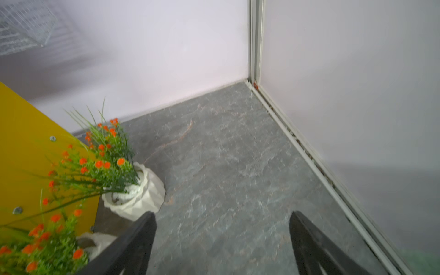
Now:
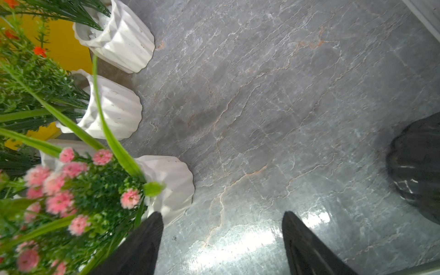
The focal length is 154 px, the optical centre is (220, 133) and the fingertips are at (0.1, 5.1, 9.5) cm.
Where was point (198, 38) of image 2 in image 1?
[203, 204]
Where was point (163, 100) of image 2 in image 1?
[158, 263]
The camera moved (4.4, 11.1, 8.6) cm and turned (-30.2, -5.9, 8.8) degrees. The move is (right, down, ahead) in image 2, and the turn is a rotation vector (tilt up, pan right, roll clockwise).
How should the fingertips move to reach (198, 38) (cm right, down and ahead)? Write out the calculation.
Same point in image 1: (203, 204)
Lens distortion: small, but non-square pixels can throw off triangulation
Depth ≈ 26.2 cm
Right of the camera ≈ -3.8 cm
Down from the camera ≈ -15.2 cm
Offset = (right, down, depth) − fingertips = (-3.8, -15.2, 26.2) − (0.1, 5.1, 9.5) = (-3.9, -20.3, 16.7) cm
Would closing now pinch that exact spot? no
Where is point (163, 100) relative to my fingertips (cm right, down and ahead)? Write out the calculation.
Same point in image 1: (158, 263)
Lens distortion: small, but non-square pixels can throw off triangulation
Depth ≈ 26.7 cm
Right of the camera ≈ -9.9 cm
Down from the camera ≈ -5.4 cm
Offset = (right, down, depth) − fingertips = (-9.9, -5.4, 26.7) − (0.1, 5.1, 9.5) = (-10.0, -10.5, 17.2) cm
Would closing now pinch that exact spot? no
